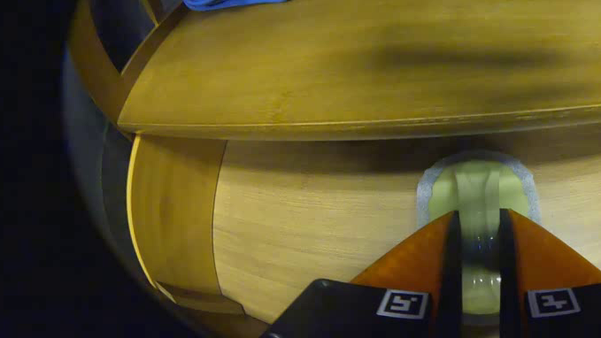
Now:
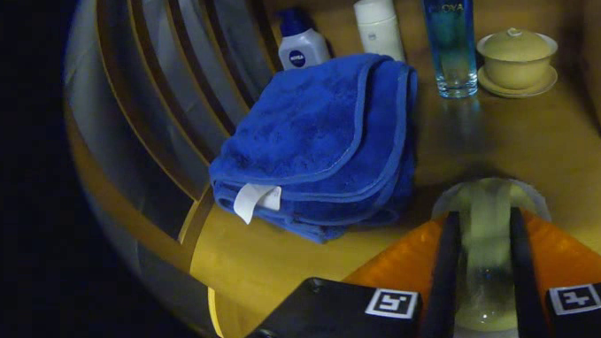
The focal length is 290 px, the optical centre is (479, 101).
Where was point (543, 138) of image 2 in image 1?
out of view
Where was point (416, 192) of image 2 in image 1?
out of view
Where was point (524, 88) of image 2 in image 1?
out of view
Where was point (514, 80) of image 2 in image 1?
out of view
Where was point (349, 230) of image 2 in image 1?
out of view
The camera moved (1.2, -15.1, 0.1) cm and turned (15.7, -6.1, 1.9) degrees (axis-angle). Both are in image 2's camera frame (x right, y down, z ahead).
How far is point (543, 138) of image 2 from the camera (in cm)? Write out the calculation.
In image 1: out of view, so can't triangulate
Estimated depth ≈ 27.2 cm
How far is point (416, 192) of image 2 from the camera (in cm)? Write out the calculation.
In image 1: out of view, so can't triangulate
Estimated depth ≈ 22.3 cm
